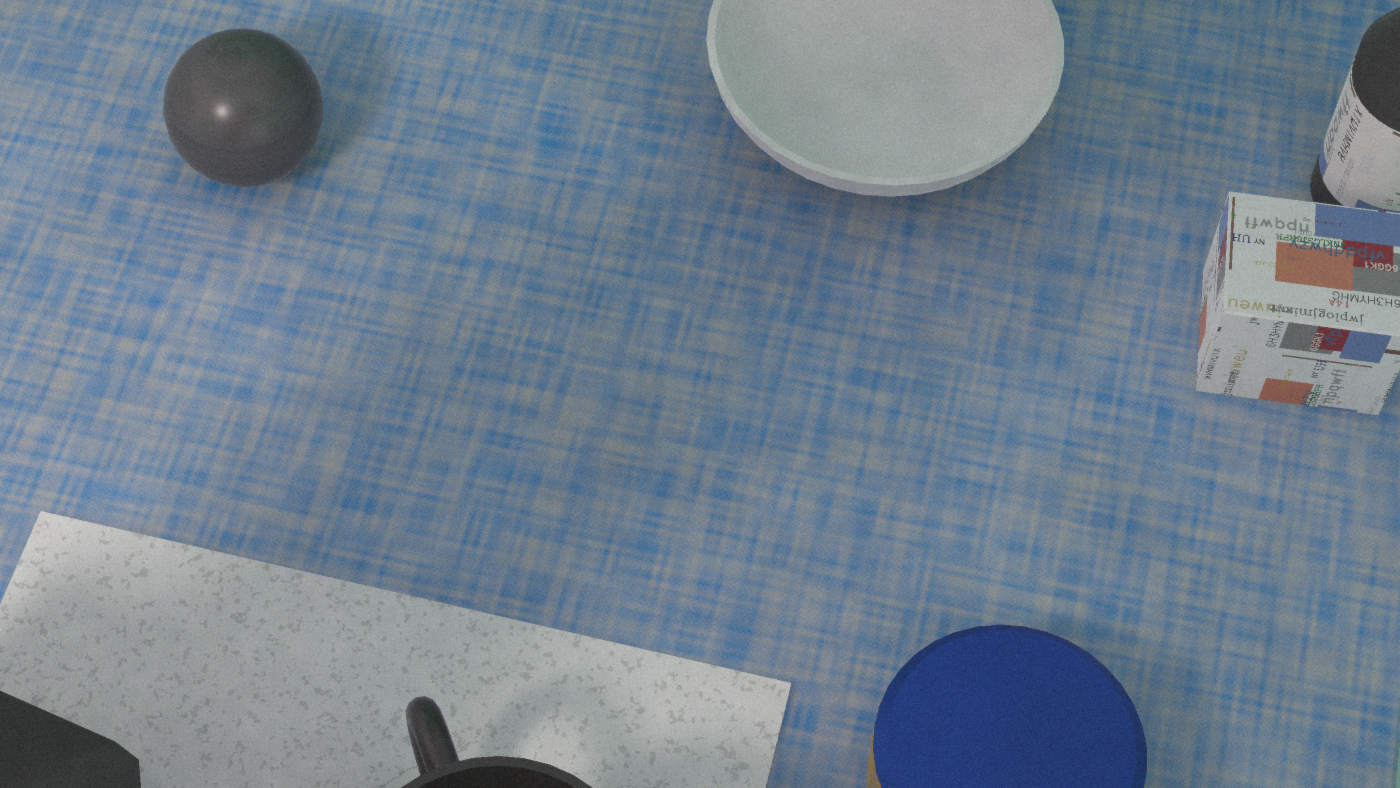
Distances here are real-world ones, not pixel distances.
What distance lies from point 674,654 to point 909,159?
218mm

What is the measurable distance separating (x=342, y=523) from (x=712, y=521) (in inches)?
4.93

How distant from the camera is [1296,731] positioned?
32.66 inches

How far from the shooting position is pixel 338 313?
2.977ft

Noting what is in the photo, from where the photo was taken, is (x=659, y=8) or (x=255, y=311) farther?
(x=659, y=8)

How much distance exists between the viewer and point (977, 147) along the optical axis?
93.8cm

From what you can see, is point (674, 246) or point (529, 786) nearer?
point (529, 786)

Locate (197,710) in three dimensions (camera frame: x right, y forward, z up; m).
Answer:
(-0.162, 0.824, -0.102)

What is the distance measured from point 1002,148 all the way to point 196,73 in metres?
0.285

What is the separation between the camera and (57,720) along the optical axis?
68.5cm

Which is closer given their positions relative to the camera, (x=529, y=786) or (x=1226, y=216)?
(x=529, y=786)

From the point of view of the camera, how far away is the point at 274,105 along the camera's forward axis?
895mm

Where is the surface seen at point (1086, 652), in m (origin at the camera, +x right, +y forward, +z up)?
(0.122, 0.808, -0.082)

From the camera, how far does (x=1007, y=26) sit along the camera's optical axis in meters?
0.959

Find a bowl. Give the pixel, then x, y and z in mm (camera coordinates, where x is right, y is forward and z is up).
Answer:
(887,85), at (70, 960, 116)

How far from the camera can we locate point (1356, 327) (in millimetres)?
850

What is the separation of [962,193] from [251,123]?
25.8 centimetres

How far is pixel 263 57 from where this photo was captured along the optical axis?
0.897 m
